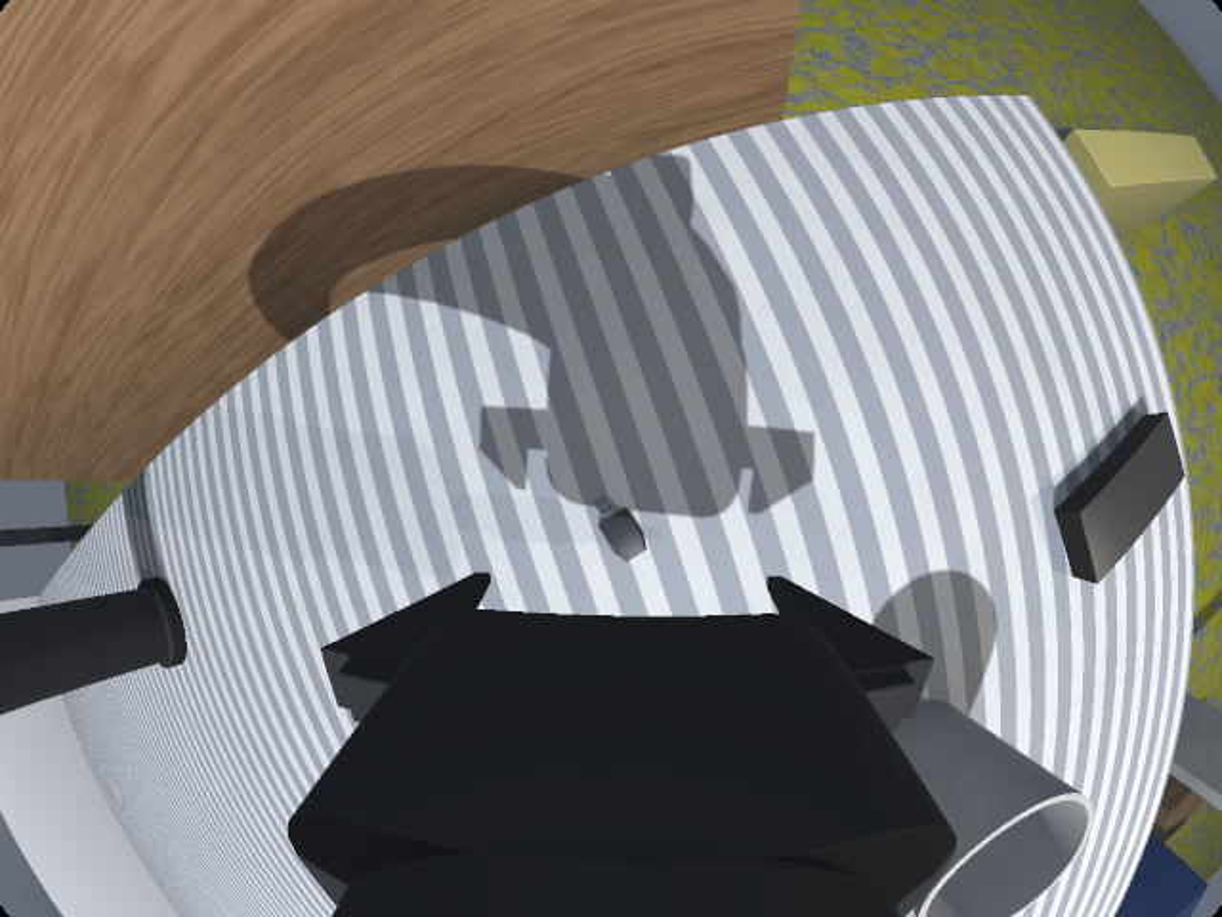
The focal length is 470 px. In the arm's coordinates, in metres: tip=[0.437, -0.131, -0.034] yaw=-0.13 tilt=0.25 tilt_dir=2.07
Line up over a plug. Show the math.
Plug: at (621, 530)
Going straight down, the gripper lands at: (645, 557)
Error right in the picture ~ -0.011 m
Error up in the picture ~ 0.014 m
Picture right, in the arm's axes = (cos(yaw), sin(yaw)) = (cos(-0.13), sin(-0.13)) = (0.992, -0.130)
Picture up, in the arm's axes = (-sin(yaw), cos(yaw)) = (0.130, 0.992)
Move = error right * picture right + error up * picture up = -0.011 * (0.992, -0.130) + 0.014 * (0.130, 0.992) = (-0.009, 0.015) m
Target = tip + move = (0.437, -0.131) + (-0.009, 0.015) = (0.428, -0.116) m
Distance to move = sqrt((-0.009)**2 + 0.015**2) = 0.017 m
Lined up already (within 0.02 m)? 0.017 < 0.02, so yes
